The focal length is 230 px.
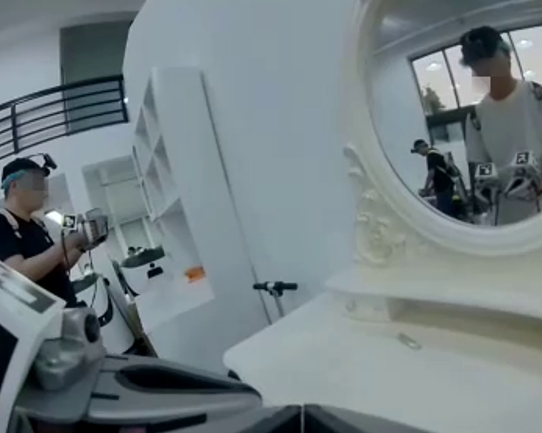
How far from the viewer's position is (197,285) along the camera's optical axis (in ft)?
4.708

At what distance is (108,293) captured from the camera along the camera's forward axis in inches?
82.22

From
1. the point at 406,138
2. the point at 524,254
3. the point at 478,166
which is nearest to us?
the point at 524,254

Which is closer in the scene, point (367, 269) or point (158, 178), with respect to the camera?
point (367, 269)

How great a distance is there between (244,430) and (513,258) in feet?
1.710

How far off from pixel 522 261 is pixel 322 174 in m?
0.542

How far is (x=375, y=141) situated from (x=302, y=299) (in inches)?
25.20

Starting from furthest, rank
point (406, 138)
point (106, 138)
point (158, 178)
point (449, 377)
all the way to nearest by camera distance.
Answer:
point (106, 138) > point (158, 178) > point (406, 138) > point (449, 377)

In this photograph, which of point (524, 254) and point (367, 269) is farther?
point (367, 269)

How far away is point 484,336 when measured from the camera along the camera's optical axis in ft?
0.959

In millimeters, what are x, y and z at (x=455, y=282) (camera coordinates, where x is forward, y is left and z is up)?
(377, -372, -112)

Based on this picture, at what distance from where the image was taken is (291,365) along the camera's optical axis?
16.26 inches

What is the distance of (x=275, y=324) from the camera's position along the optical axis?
61.6 cm

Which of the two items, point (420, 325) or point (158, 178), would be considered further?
point (158, 178)

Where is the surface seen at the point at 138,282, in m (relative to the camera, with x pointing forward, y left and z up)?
(2.164, 1.335, -0.580)

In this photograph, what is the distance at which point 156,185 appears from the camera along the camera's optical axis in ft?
4.943

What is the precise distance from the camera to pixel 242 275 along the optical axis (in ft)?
3.859

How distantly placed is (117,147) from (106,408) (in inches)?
138.97

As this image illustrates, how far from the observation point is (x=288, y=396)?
12.74 inches

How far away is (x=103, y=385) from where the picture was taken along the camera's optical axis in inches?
3.52

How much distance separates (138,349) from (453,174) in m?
2.762

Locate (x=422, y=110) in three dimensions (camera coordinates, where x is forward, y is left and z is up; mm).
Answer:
(458, -315, 251)

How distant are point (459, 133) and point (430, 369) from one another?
0.466 m
